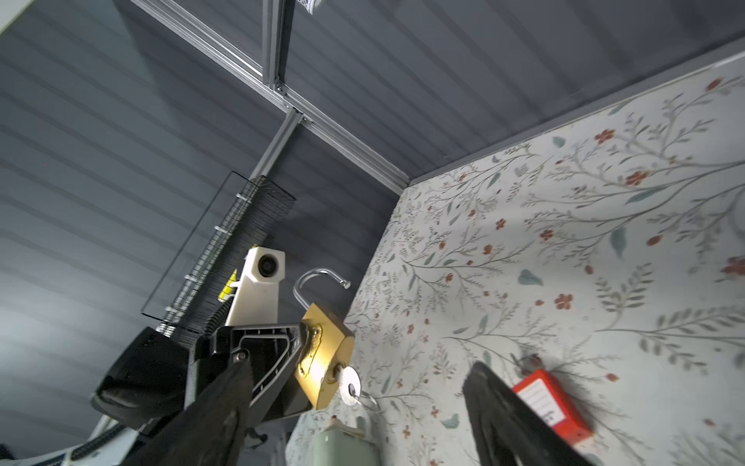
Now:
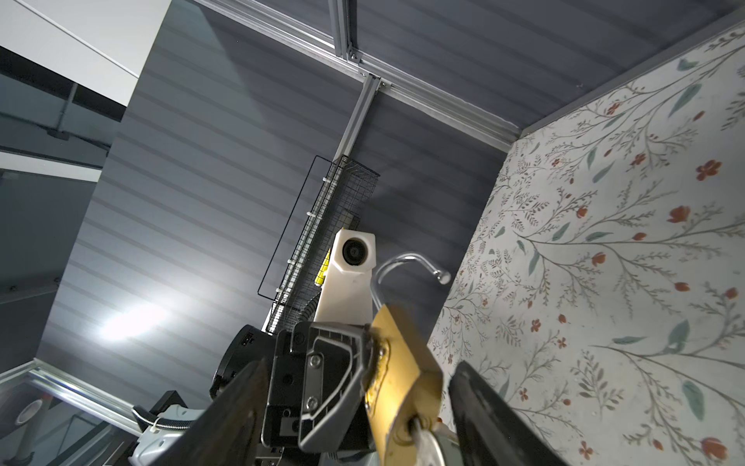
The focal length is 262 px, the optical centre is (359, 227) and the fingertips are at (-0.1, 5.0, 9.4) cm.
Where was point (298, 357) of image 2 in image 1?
[220, 358]
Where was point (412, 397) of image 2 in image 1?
[337, 353]
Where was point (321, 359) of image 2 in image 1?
[247, 354]
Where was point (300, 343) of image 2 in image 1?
[222, 345]
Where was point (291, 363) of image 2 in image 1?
[213, 363]
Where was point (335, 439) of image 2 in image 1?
[263, 410]
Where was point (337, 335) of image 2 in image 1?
[267, 330]
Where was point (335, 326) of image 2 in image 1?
[261, 325]
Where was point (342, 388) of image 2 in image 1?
[278, 366]
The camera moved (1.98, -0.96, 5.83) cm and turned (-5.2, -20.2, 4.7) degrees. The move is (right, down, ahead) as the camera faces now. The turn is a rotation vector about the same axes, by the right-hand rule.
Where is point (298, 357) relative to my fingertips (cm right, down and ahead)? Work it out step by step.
In image 1: (220, 358)
Lens distortion: small
With the camera's turn undone = (220, 358) rotated by (5.2, 20.2, -4.7) degrees = (335, 324)
Disparity in x = 335 - 298 = 37 px
Pixels from centre = 335 - 359 = -24 px
Depth = (focal length × move right - pixels from centre × move ahead) / disparity = (262 × 1.98 - (-24) × 5.83) / 37 = (518.76 - (-139.92)) / 37 = 658.68 / 37 = 17.8 cm
Right of the camera ≈ -4.1 cm
Down from the camera ≈ 8.3 cm
From the fingertips = (right, down, depth) - fingertips = (-4.1, 8.3, 17.8) - (-0.1, 5.0, 9.4) = (-4.0, 3.3, 8.4) cm
Between the fingers? no
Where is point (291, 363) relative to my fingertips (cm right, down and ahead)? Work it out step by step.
In image 1: (213, 363)
Lens distortion: small
With the camera's turn undone = (213, 363) rotated by (5.2, 20.2, -4.7) degrees = (330, 328)
Disparity in x = 330 - 291 = 39 px
Pixels from centre = 330 - 359 = -29 px
Depth = (focal length × move right - pixels from centre × move ahead) / disparity = (262 × 1.98 - (-29) × 5.83) / 39 = (518.76 - (-169.07)) / 39 = 687.83 / 39 = 17.6 cm
Right of the camera ≈ -4.5 cm
Down from the camera ≈ 8.6 cm
From the fingertips = (right, down, depth) - fingertips = (-4.5, 8.6, 17.6) - (-0.1, 5.0, 9.4) = (-4.4, 3.6, 8.2) cm
Between the fingers? no
